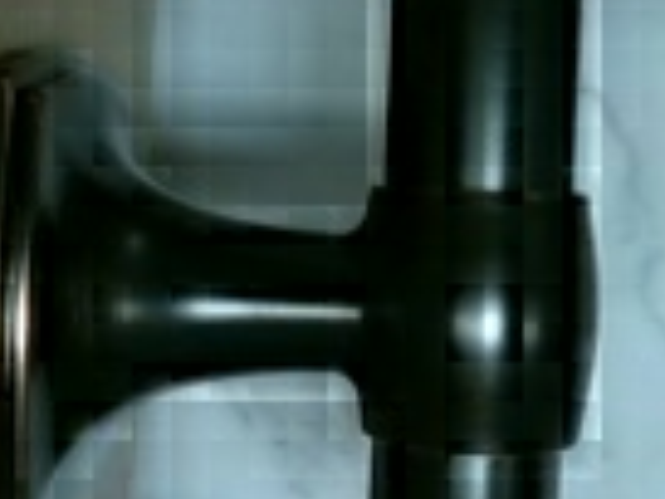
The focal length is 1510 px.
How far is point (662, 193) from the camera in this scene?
0.248 m

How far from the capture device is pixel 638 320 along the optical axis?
0.250 metres

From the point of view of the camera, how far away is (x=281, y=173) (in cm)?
25.6

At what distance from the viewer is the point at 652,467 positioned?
25.2 centimetres

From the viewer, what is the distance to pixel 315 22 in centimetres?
25.3

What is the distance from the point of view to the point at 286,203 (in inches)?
10.09

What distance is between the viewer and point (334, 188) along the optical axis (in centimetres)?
25.6

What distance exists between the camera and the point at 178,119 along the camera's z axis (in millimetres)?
255

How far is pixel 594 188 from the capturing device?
0.249m
